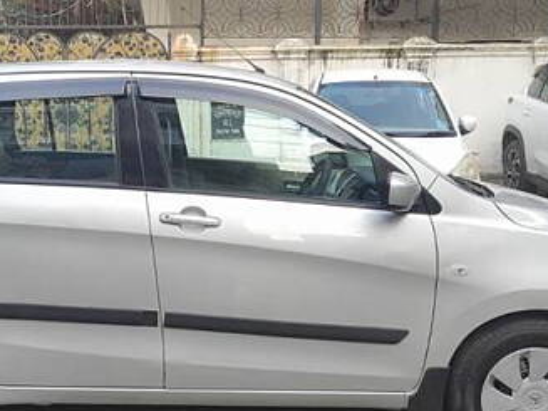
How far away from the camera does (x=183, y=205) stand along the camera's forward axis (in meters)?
3.37

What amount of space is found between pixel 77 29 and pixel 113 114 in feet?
24.7

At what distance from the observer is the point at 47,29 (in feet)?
34.2

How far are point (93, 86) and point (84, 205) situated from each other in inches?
22.1

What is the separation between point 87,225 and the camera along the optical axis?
3.33m

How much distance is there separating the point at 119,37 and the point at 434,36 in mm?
4511

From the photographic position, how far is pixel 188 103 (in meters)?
3.55

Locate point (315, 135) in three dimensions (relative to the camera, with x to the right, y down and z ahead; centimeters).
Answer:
(19, -32, 359)

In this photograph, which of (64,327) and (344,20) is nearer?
(64,327)

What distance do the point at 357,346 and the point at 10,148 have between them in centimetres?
176

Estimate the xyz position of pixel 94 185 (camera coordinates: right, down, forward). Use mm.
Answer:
(-785, -88, 3409)

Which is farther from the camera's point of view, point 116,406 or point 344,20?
point 344,20

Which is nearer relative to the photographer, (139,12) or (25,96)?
(25,96)

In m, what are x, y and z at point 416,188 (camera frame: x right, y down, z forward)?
(0.59, -0.07, 3.39)

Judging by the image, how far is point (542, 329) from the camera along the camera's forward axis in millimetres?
3510

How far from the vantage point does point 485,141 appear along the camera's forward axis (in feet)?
37.7

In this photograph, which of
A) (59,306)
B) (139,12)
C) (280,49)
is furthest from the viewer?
(139,12)

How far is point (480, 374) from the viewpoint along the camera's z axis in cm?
351

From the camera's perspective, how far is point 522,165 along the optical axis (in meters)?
9.80

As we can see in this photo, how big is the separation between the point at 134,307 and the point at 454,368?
142 cm

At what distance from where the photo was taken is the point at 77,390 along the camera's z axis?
346cm

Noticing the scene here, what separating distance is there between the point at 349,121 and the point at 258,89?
1.41 ft

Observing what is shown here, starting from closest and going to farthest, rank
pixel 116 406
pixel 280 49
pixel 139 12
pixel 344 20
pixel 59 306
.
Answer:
pixel 59 306 → pixel 116 406 → pixel 280 49 → pixel 344 20 → pixel 139 12
